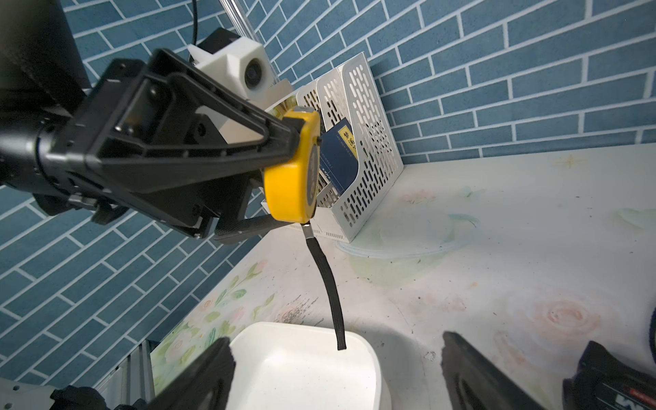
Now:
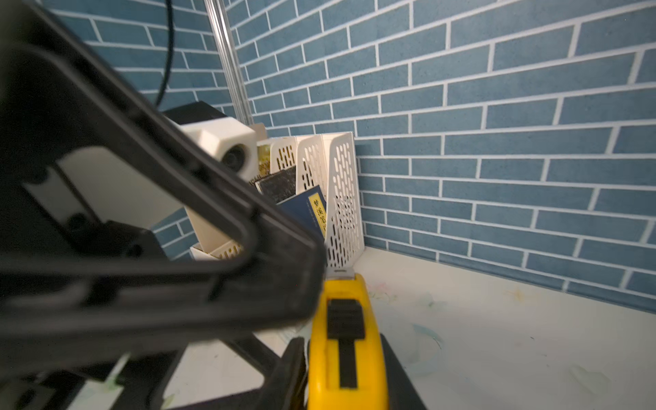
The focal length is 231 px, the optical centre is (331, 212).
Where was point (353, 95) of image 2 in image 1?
[357, 12]
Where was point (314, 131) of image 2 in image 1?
[332, 67]
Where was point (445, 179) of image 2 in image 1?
[471, 64]
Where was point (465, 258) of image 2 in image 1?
[511, 144]
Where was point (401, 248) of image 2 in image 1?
[442, 156]
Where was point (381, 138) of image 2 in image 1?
[396, 47]
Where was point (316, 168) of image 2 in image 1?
[339, 103]
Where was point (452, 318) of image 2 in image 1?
[490, 200]
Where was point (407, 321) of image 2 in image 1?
[444, 213]
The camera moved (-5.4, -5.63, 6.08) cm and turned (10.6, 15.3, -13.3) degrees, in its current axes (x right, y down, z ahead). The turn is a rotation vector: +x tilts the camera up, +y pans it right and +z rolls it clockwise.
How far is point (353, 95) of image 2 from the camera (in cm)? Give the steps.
In image 1: (357, 12)
Lens distortion: small, but non-square pixels can throw off triangulation
Depth ≈ 51.2 cm
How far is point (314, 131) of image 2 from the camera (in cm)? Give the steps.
In image 1: (332, 67)
Lens distortion: small, but non-square pixels can throw off triangulation
Depth ≈ 61.2 cm
